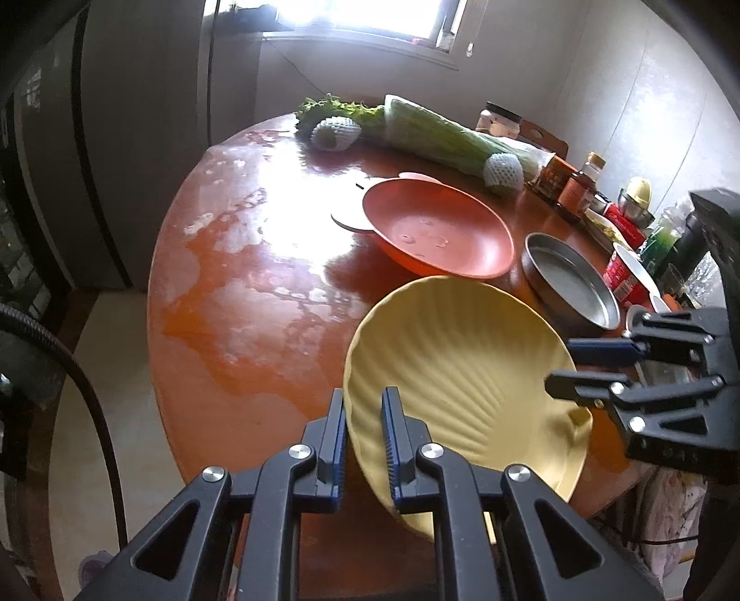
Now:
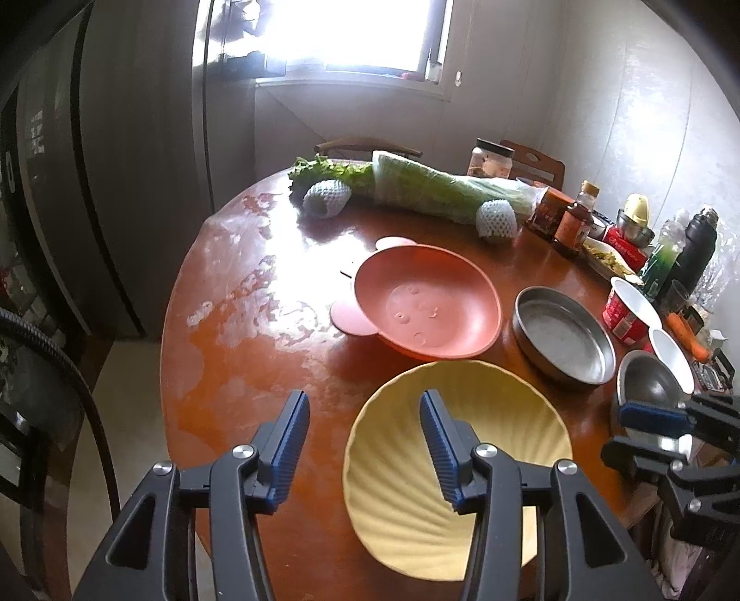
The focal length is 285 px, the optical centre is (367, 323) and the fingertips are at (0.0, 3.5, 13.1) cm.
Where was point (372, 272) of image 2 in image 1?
[381, 197]
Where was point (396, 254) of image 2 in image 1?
[406, 184]
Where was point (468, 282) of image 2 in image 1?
[478, 219]
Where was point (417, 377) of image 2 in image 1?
[428, 288]
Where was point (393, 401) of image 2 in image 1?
[402, 309]
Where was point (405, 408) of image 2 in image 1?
[415, 317]
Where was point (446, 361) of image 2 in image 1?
[457, 278]
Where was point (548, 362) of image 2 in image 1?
[560, 298]
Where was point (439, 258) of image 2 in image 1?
[449, 194]
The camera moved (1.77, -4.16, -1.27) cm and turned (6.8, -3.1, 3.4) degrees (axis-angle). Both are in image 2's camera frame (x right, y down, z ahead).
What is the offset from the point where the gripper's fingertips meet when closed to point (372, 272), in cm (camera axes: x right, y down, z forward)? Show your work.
In image 1: (381, 197)
Lens distortion: too large to triangulate
Estimated depth ≈ 25.9 cm
Right of the camera = (x − centre x) × depth / focal length = (372 − 367) × 25.9 / 285 = 0.5 cm
Down from the camera = (y − centre y) × depth / focal length = (272 − 323) × 25.9 / 285 = -4.6 cm
From the fingertips = (right, down, depth) − fingertips = (0.5, -4.6, 25.9) − (0.0, 3.5, 13.1) = (0.5, -8.1, 12.8) cm
Would the fingertips close on that exact spot? no
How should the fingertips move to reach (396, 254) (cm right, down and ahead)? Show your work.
In image 1: (406, 184)
Lens distortion: too large to triangulate
Estimated depth ≈ 27.8 cm
Right of the camera ≈ 2.9 cm
Down from the camera ≈ -6.9 cm
From the fingertips = (right, down, depth) − fingertips = (2.9, -6.9, 27.8) − (0.0, 3.5, 13.1) = (2.9, -10.4, 14.7) cm
Would the fingertips close on that exact spot? no
